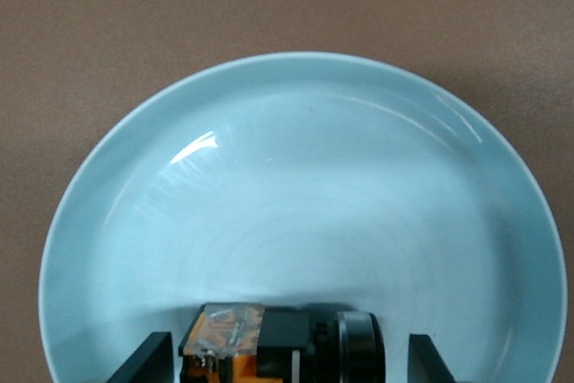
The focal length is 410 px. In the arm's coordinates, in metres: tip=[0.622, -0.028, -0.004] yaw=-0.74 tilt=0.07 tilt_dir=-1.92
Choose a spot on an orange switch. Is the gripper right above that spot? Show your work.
Orange switch: pixel (281, 368)
Where the gripper would land: (290, 356)
Gap right in the image ≈ -0.001 m
Gap up in the image ≈ 0.014 m (measured parallel to the ground, though from here the point appears below the landing spot)
Image right, in the arm's axes = (cos(yaw), sin(yaw)) = (cos(-0.74), sin(-0.74)) = (0.738, -0.674)
Image up, in the arm's axes = (-sin(yaw), cos(yaw)) = (0.674, 0.738)
Move = gap right × image right + gap up × image up = -0.001 × (0.738, -0.674) + 0.014 × (0.674, 0.738) = (0.009, 0.011) m
Goal = tip + move = (0.622, -0.028) + (0.009, 0.011) = (0.631, -0.017) m
Distance to move = √(0.009² + 0.011²) = 0.014 m
Lined up (within 0.02 m)? 0.014 < 0.02, so yes
